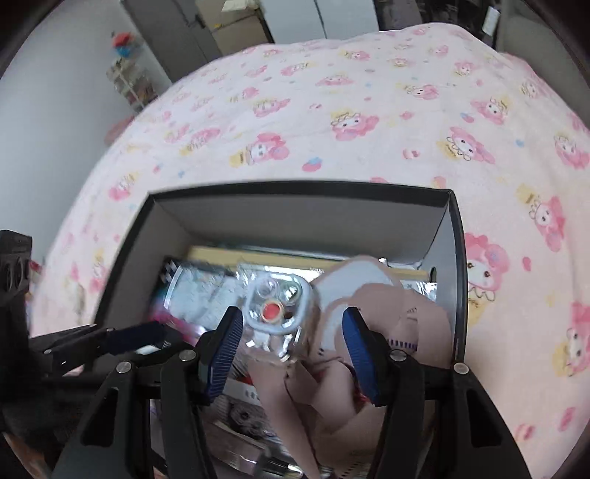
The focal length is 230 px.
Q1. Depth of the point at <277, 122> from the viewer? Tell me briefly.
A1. 0.378 m or so.

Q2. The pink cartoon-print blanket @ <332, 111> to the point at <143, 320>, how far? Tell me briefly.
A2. About 0.444 m.

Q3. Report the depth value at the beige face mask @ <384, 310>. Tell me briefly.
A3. Roughly 0.148 m from the viewpoint.

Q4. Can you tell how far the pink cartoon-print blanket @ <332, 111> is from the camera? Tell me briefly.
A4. It's roughly 0.355 m from the lens.

